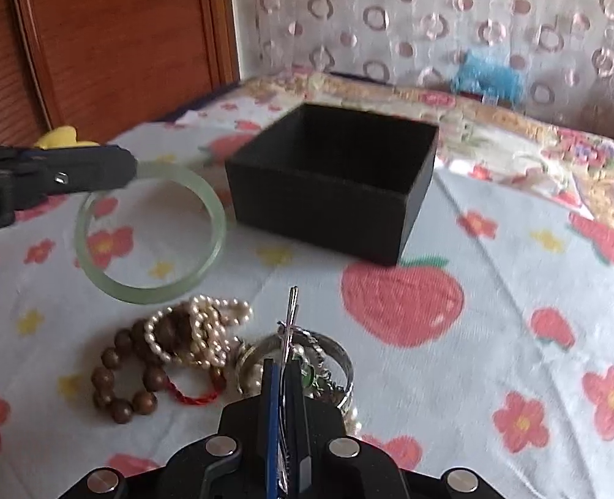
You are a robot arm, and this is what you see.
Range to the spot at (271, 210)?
Roughly 264 mm from the viewpoint.
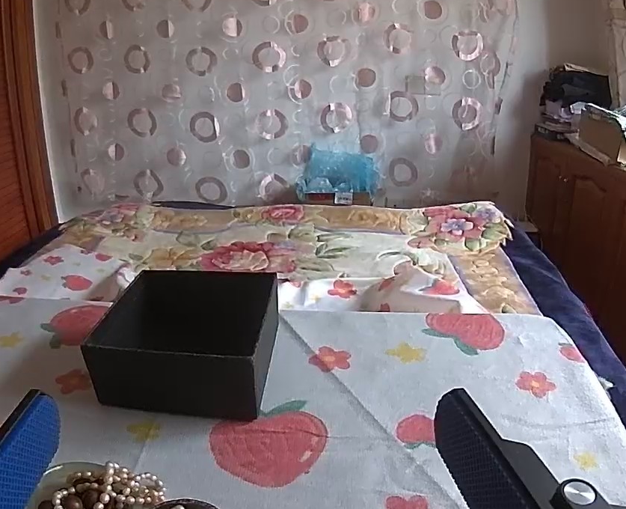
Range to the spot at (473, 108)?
Roughly 2041 mm from the viewpoint.
